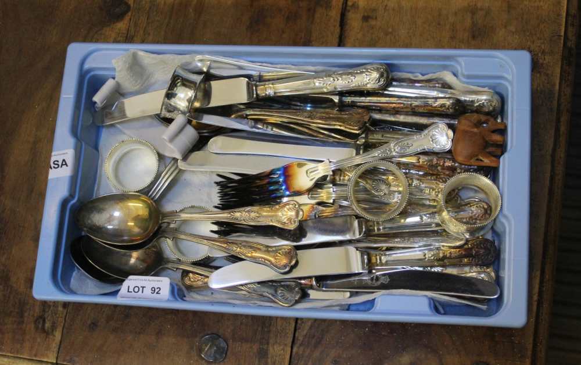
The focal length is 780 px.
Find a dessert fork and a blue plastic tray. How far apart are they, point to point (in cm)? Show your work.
Dessert fork: at (313, 172), depth ≈ 65.1 cm
Blue plastic tray: at (381, 308), depth ≈ 62.2 cm
Difference in the image plane ≈ 12.2 cm
Depth difference = 65.1 - 62.2 = 2.9 cm
Straight-line distance = sqrt(difference in the image plane^2 + depth difference^2) = sqrt(12.2^2 + 2.9^2) = 12.5 cm
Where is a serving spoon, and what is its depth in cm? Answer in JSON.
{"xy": [160, 261], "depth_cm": 67.6}
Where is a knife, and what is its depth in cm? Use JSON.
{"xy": [354, 261], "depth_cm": 63.2}
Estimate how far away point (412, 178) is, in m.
0.655
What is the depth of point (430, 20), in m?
0.717
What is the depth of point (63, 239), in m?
0.668
